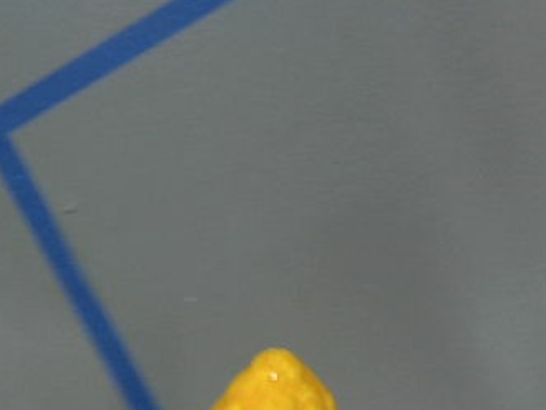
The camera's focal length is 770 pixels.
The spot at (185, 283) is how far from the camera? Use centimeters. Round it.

26 centimeters, roughly.

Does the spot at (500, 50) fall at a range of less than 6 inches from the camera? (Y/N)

N.

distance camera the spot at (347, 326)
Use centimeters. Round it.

Around 25 centimeters.

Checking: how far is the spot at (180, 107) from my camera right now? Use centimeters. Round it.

Its depth is about 25 centimeters.

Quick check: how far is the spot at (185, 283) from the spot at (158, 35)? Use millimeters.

82 millimeters or so.

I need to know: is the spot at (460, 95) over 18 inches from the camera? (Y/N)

N.

